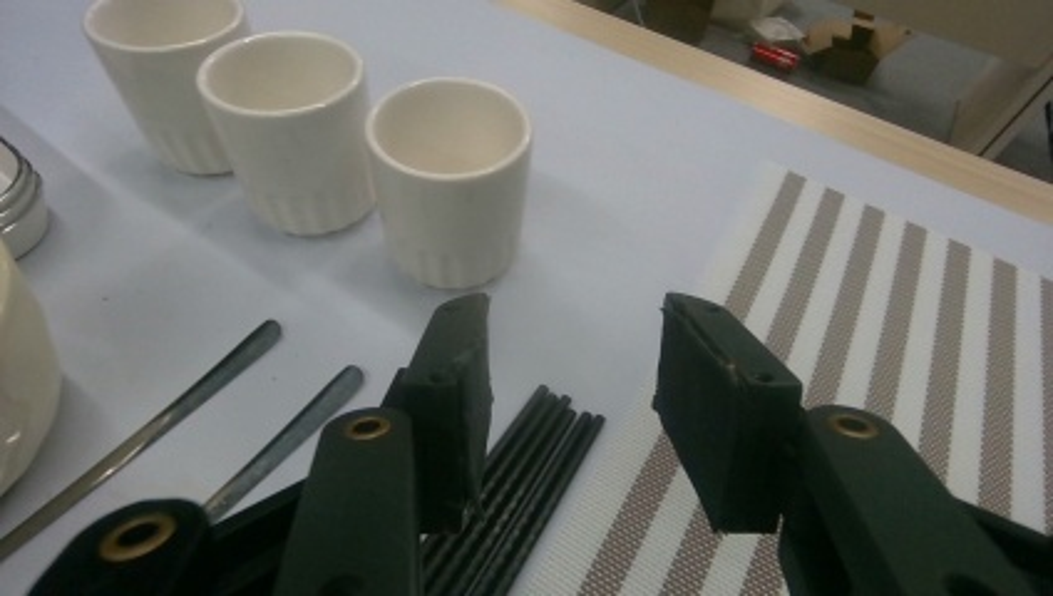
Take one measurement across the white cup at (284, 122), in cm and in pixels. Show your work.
Actual size ≈ 8.4 cm
Edge pixels: (282, 33), (287, 231)
Size in pixels = √((287 - 282)² + (231 - 33)²) = 198 px
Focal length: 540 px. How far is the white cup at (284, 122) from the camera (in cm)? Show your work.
Distance from the camera = focal length × actual size / size in pixels = 540 × 8.4 / 198 = 22.9 cm
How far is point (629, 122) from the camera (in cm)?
32.8
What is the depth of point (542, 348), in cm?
22.5
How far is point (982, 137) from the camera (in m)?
1.34
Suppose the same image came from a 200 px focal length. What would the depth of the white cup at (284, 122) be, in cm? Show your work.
Distance from the camera = focal length × actual size / size in pixels = 200 × 8.4 / 198 = 8.5 cm
